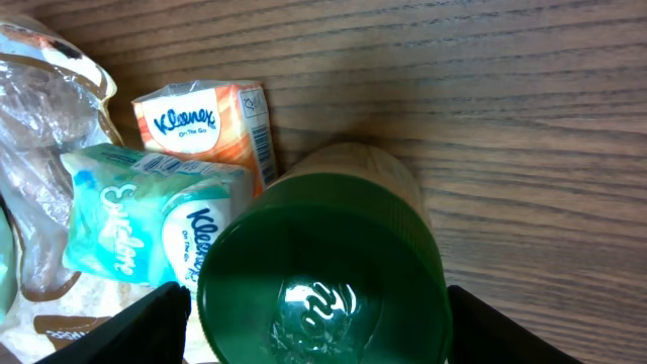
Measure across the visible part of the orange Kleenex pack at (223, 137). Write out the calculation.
Physical span ≈ 5.5 cm
Opposite edges: (145, 149), (269, 131)
Span in the image = √((269 - 145)² + (149 - 131)²) = 125 px
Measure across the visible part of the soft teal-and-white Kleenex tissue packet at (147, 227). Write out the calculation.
Physical span ≈ 5.3 cm
Opposite edges: (138, 283), (160, 154)
Span in the image = √((160 - 138)² + (283 - 154)²) = 131 px
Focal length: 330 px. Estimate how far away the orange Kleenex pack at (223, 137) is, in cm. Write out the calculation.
Depth = focal length × physical span / span in the image = 330 × 5.5 / 125 = 14.5 cm
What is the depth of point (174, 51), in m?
0.158
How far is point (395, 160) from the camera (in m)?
0.146
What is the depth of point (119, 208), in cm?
11.5
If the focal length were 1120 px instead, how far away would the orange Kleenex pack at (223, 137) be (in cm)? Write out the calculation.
Depth = focal length × physical span / span in the image = 1120 × 5.5 / 125 = 49.3 cm
